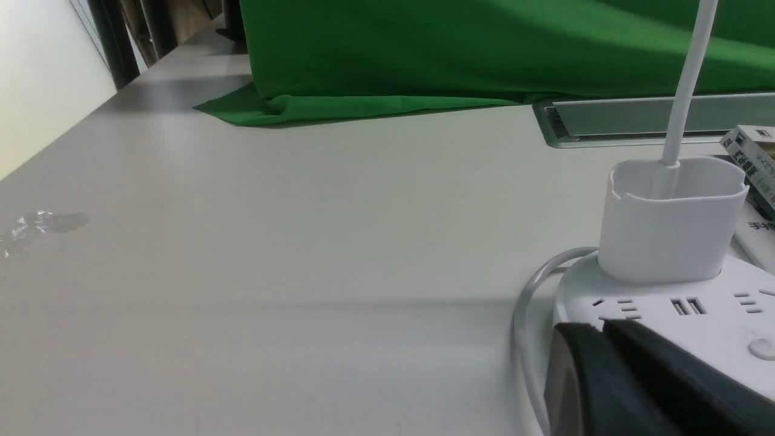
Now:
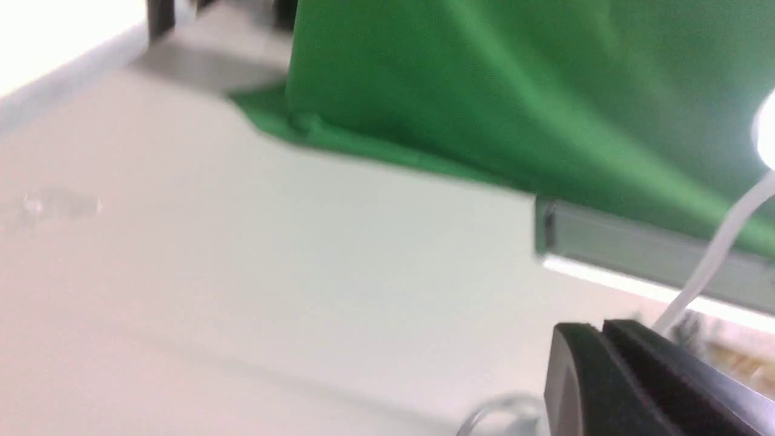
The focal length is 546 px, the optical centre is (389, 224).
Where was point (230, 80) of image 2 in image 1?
[200, 98]
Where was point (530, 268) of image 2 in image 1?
[546, 155]
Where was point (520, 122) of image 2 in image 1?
[489, 27]
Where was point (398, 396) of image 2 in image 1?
[439, 288]
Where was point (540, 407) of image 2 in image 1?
[597, 251]
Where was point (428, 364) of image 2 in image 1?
[464, 255]
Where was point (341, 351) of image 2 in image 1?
[366, 267]
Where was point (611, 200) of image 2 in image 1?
[609, 80]
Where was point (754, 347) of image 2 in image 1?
out of view
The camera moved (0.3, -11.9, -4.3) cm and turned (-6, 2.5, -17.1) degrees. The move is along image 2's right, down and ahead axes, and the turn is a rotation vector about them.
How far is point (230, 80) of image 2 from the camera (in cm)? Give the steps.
Same point in image 1: (200, 98)
Lens distortion: small
Without the rotation = (200, 98) rotated by (6, -2.5, 17.1) degrees = (223, -23)
Shift in y = -23 - 80 = -103 px
Pixels from centre = -23 - 224 = -247 px
Depth = (focal length · move down - pixels from centre · move ahead) / shift = (546 · (-11.9) - (-247) · (-4.3)) / (-103) = (-6497.4 - 1062.1) / (-103) = -7559.5 / (-103) = 73.4 cm
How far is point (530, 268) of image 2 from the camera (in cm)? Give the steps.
Same point in image 1: (546, 155)
Lens distortion: small
Without the rotation = (546, 155) rotated by (6, -2.5, 17.1) degrees = (545, 144)
Shift in y = 144 - 268 = -124 px
Pixels from centre = 144 - 224 = -80 px
Depth = (focal length · move down - pixels from centre · move ahead) / shift = (546 · (-11.9) - (-80) · (-4.3)) / (-124) = (-6497.4 - 344) / (-124) = -6841.4 / (-124) = 55.2 cm
